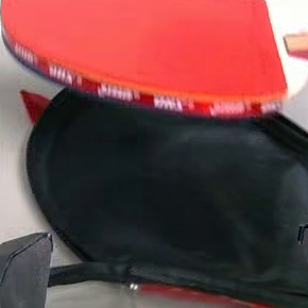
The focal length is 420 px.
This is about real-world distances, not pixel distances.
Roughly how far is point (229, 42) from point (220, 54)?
16 mm

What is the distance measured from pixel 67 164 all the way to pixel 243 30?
124 millimetres

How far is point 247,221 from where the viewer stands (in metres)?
0.247

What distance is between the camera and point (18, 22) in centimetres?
19.4

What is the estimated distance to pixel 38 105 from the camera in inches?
10.89

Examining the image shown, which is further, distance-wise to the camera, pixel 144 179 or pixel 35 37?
pixel 144 179

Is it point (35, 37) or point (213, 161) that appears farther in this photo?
point (213, 161)

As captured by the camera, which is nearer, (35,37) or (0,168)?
(35,37)

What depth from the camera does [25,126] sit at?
0.269 m

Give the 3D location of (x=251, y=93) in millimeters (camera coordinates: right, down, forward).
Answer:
(40, -25, 178)

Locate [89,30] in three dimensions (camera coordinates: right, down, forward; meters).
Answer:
(-0.031, -0.058, 0.203)

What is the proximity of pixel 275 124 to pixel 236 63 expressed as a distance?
4.39 inches

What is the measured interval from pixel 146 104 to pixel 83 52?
0.130 feet

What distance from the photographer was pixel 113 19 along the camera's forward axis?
21.6 centimetres

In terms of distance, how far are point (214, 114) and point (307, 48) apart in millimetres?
76

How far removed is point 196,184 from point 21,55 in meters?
0.129

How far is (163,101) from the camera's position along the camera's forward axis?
16.6 cm

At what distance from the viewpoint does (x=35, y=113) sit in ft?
0.895

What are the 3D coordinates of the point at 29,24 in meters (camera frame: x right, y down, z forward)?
(-0.057, -0.060, 0.195)

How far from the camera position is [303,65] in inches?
8.32

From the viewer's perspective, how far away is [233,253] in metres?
0.227
